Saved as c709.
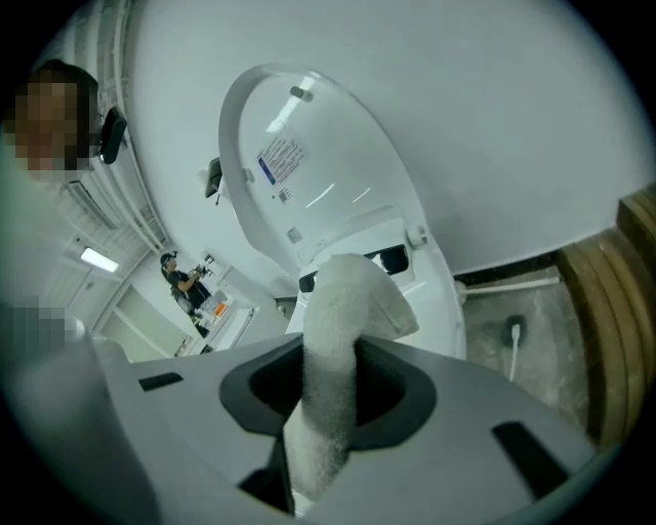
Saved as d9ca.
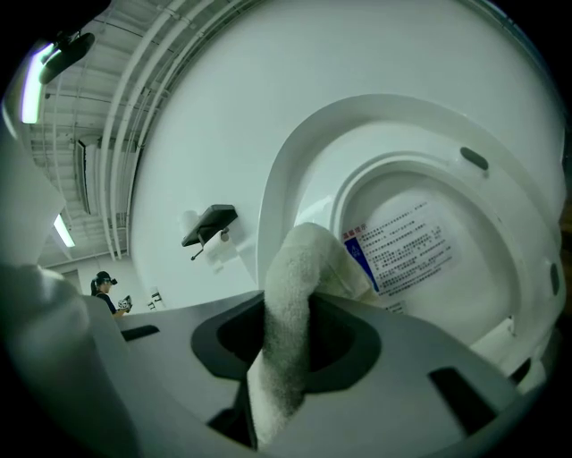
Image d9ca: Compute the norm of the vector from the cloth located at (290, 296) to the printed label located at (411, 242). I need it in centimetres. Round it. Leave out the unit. 16
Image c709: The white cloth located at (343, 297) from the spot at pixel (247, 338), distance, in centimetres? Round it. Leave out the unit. 104
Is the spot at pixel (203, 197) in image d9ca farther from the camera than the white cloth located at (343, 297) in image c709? Yes
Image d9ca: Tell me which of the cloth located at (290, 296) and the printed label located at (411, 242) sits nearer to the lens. cloth
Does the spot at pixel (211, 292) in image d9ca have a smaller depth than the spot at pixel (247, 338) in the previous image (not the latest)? Yes
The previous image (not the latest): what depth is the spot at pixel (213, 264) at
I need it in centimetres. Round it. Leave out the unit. 210
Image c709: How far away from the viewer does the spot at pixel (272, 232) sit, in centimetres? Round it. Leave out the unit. 45
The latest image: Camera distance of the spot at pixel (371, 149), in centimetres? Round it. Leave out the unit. 13
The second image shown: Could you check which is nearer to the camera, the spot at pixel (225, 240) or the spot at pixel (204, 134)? spot at pixel (225, 240)
